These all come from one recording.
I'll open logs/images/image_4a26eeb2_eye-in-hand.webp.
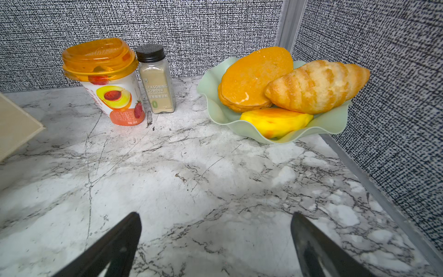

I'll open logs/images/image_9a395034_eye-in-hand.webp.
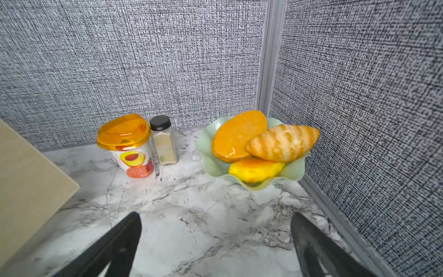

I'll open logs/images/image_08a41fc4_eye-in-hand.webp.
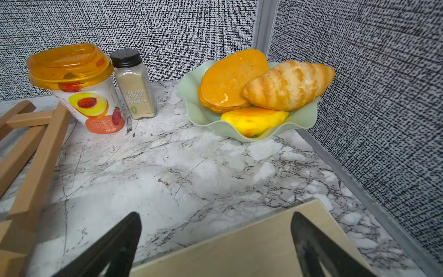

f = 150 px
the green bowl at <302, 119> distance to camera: 8.6 inches
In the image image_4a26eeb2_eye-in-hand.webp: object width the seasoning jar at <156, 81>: 1.9 inches
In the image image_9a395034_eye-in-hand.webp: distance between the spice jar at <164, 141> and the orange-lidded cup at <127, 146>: 3.0 inches
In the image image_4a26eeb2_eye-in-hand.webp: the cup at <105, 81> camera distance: 8.5 inches
